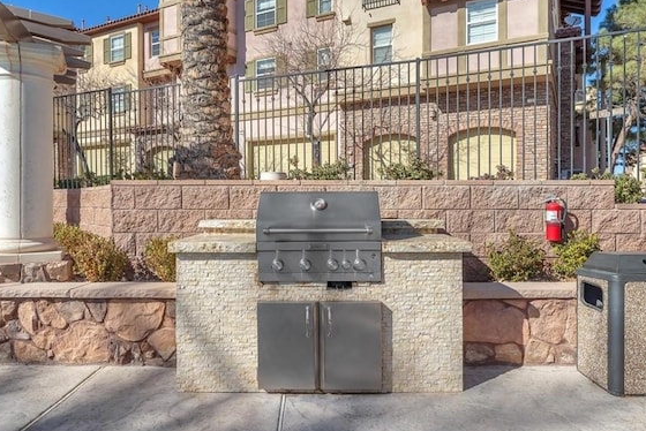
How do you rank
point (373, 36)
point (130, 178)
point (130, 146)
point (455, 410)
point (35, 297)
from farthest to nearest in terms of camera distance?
point (373, 36) → point (130, 146) → point (130, 178) → point (35, 297) → point (455, 410)

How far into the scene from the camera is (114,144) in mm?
6902

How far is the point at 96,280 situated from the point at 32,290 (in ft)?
2.12

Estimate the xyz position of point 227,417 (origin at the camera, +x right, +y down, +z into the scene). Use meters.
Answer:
(-0.68, 1.44, 3.13)

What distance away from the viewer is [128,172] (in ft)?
21.9

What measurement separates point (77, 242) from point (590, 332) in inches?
206

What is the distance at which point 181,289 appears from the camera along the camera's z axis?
11.5 feet

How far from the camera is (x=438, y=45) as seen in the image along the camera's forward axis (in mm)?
14785

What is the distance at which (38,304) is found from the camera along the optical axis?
13.4 ft

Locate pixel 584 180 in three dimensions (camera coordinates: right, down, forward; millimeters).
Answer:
(2856, -384, 4855)

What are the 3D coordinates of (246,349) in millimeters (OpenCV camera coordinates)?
(-612, 1072, 3511)

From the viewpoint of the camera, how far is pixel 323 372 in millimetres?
3426

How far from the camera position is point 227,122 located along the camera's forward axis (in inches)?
230

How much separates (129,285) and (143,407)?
51.8 inches

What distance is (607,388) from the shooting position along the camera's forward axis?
350 centimetres

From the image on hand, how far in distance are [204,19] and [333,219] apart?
3723 millimetres

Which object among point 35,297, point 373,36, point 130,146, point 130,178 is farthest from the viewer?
point 373,36

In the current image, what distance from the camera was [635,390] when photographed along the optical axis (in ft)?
11.3

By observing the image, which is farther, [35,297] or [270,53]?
[270,53]

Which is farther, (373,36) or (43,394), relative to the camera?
(373,36)

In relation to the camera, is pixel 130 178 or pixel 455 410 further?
pixel 130 178

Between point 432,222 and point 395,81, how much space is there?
10549 millimetres

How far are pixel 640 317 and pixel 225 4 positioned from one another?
5816 mm
